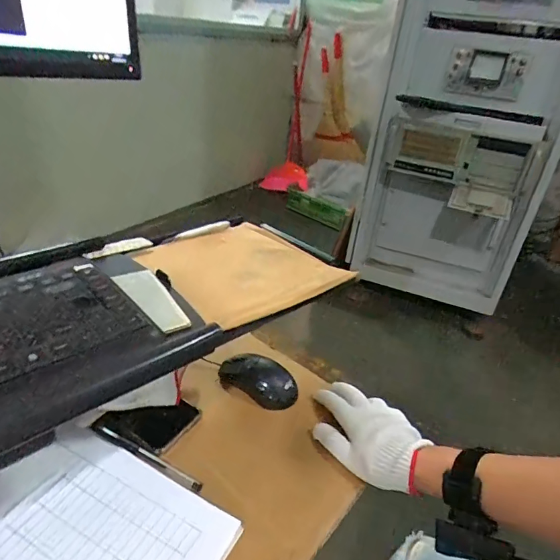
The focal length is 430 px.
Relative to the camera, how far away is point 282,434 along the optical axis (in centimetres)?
52.8

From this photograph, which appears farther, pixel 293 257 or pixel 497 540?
pixel 293 257

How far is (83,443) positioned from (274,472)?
0.215 metres

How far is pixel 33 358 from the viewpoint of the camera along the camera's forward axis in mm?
308

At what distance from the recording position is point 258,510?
451 millimetres

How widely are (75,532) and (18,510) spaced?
63 millimetres

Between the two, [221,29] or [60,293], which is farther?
[221,29]

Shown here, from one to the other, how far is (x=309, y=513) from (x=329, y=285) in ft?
0.801

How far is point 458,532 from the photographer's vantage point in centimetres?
41.0

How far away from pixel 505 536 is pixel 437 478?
0.234 feet

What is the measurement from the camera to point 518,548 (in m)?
0.389

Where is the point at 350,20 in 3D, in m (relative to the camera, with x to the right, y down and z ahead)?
(0.318, -1.169, 1.915)

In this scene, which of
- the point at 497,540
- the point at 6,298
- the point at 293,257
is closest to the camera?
the point at 6,298

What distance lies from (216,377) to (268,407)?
0.285ft

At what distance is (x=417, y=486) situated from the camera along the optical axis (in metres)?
0.438

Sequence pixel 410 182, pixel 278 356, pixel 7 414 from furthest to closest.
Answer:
pixel 410 182
pixel 278 356
pixel 7 414

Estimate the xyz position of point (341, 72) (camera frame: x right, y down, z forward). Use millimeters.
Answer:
(319, -1070, 2187)

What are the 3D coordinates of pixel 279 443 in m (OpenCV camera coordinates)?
(0.000, 0.199, 0.520)

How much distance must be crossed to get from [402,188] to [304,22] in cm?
129.6

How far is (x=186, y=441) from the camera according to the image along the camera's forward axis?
1.640 feet

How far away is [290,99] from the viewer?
2350mm

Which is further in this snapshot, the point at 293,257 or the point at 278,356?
the point at 278,356

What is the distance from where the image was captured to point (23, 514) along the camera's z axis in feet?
1.329
